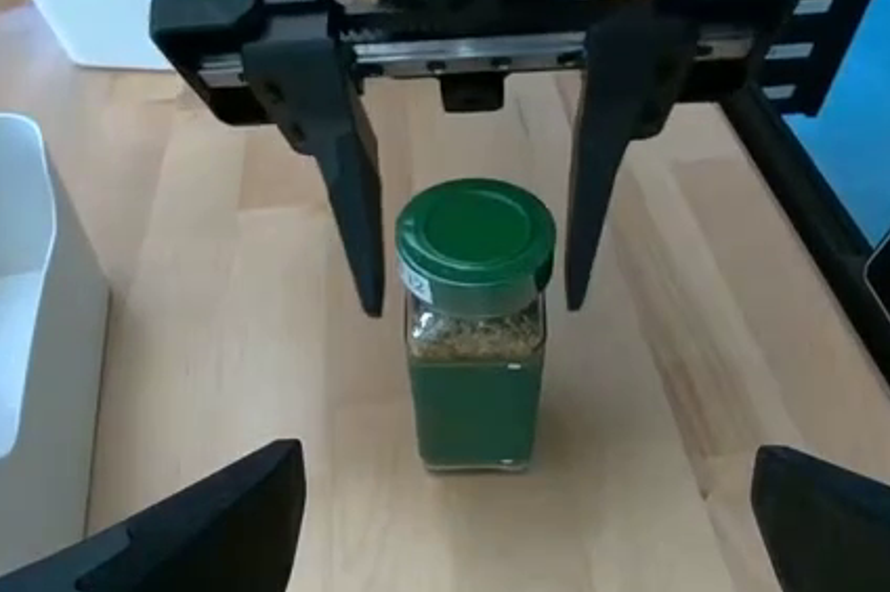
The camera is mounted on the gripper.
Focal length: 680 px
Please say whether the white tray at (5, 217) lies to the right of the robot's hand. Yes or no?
No

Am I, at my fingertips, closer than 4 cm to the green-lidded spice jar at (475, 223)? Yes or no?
No

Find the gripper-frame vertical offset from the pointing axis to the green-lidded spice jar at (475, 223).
Up by 26 mm

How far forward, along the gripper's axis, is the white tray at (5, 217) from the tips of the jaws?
210 mm

